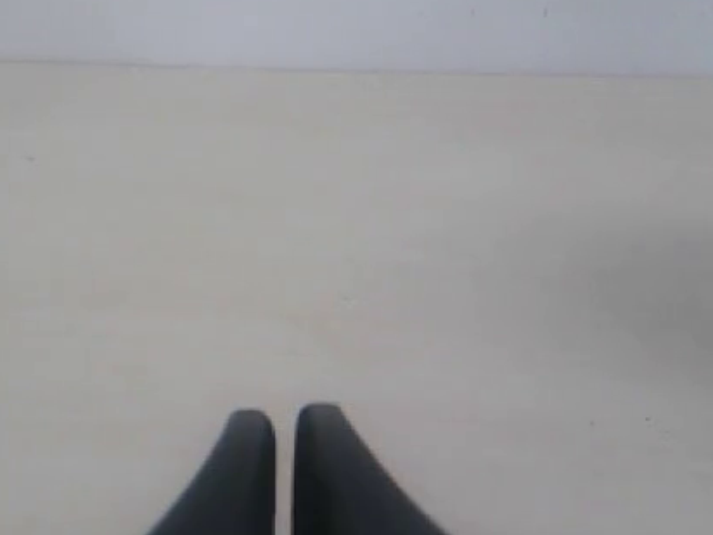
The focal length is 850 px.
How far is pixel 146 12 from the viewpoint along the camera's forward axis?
64.4 centimetres

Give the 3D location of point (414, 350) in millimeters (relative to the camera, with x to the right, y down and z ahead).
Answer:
(27, 39, 401)

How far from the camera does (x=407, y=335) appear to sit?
41.0cm

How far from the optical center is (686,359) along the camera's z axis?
407 mm

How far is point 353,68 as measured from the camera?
677mm

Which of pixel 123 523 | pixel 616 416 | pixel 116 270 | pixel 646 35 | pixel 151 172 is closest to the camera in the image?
pixel 123 523

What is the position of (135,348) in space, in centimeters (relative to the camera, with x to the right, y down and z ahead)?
(-10.4, 3.8, 39.2)

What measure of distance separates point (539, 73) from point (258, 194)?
279 millimetres

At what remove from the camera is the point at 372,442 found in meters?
0.353

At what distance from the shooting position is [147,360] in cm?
38.6

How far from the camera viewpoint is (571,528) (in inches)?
12.77

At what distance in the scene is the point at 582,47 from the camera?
67.0cm

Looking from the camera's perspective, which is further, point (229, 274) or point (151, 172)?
point (151, 172)

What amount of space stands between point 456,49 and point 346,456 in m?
0.606

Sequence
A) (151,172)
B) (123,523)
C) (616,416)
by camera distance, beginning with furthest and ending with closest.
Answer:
(151,172)
(616,416)
(123,523)

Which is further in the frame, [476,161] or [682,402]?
[476,161]

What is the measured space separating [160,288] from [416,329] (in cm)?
13.3

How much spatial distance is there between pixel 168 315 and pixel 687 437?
23.8 cm

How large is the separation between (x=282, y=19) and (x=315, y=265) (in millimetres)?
273

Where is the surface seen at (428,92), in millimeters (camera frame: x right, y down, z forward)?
(53, -131, 651)

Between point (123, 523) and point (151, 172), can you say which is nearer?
point (123, 523)

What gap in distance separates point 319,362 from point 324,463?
0.296m

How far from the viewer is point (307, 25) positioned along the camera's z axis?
2.145 feet
